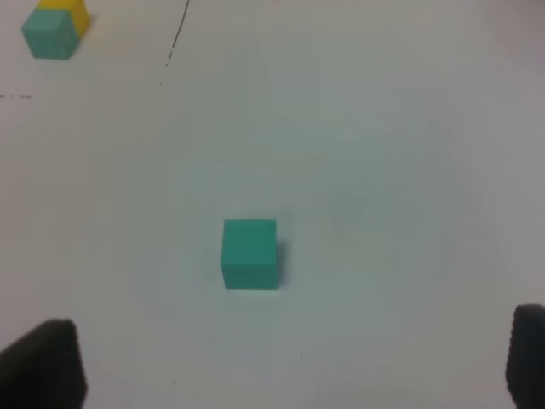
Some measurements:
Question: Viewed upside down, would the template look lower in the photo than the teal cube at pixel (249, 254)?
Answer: Yes

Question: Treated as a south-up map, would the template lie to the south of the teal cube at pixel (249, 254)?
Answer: Yes

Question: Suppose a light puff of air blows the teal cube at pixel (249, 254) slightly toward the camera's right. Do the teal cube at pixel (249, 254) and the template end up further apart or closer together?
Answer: Further apart

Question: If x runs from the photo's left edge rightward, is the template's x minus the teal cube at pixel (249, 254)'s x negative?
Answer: Yes

